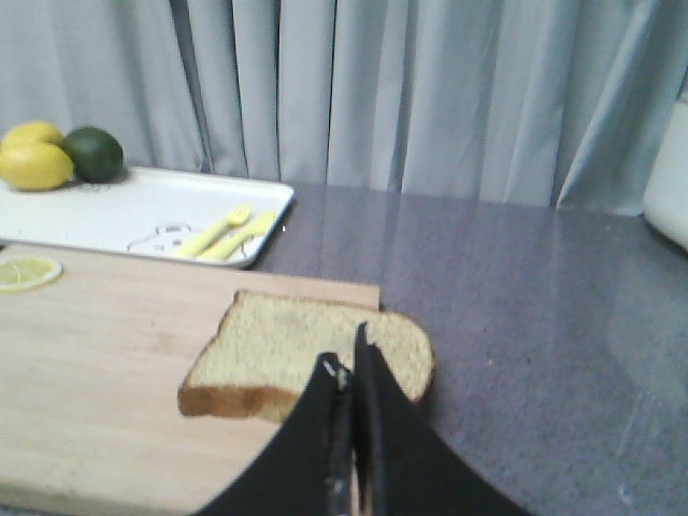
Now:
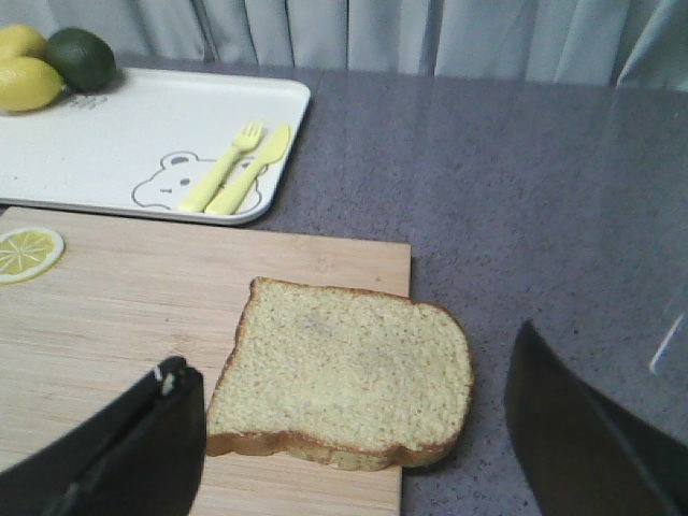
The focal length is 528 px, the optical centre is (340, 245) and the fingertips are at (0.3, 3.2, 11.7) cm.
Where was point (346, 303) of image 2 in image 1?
[322, 310]
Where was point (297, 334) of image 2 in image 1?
[276, 327]
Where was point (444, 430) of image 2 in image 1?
[408, 393]
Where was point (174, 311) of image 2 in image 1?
[160, 318]
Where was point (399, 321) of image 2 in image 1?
[369, 323]
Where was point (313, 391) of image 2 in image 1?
[289, 363]
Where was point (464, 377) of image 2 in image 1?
[426, 363]
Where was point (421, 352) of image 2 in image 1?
[388, 343]
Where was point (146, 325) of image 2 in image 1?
[133, 326]
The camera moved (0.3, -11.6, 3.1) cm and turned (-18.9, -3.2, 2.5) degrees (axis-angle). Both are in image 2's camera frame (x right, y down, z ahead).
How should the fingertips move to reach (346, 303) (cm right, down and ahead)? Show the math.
Same point in image 1: (322, 310)
Lens distortion: small
Without the rotation = (322, 310) rotated by (18.9, 3.2, -2.5) degrees = (351, 134)
Parallax in y = 134 - 303 = -169 px
Pixels from centre = 134 - 245 = -111 px
Depth = (focal length * move down - pixels from centre * move ahead) / parallax = (528 * (-11.6) - (-111) * 3.1) / (-169) = (-6124.8 - (-344.1)) / (-169) = -5780.7 / (-169) = 34.2 cm
Right of the camera = (x - centre x) * depth / focal length = (346 - 340) * 34.2 / 528 = 0.4 cm
Down from the camera = (y - centre y) * depth / focal length = (303 - 245) * 34.2 / 528 = 3.8 cm
Offset = (right, down, depth) - fingertips = (0.4, 3.8, 34.2) - (0.3, 3.2, 11.7) = (0.1, 0.6, 22.5) cm
If I closed now, would that point be between the fingertips? no
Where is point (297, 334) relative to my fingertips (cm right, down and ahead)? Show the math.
Same point in image 1: (276, 327)
Lens distortion: small
Without the rotation = (276, 327) rotated by (18.9, 3.2, -2.5) degrees = (306, 153)
Parallax in y = 153 - 334 = -181 px
Pixels from centre = 153 - 245 = -92 px
Depth = (focal length * move down - pixels from centre * move ahead) / parallax = (528 * (-11.6) - (-92) * 3.1) / (-181) = (-6124.8 - (-285.2)) / (-181) = -5839.6 / (-181) = 32.3 cm
Right of the camera = (x - centre x) * depth / focal length = (297 - 340) * 32.3 / 528 = -2.6 cm
Down from the camera = (y - centre y) * depth / focal length = (334 - 245) * 32.3 / 528 = 5.4 cm
Offset = (right, down, depth) - fingertips = (-2.6, 5.4, 32.3) - (0.3, 3.2, 11.7) = (-2.9, 2.2, 20.6) cm
If I closed now, would that point be between the fingertips? no
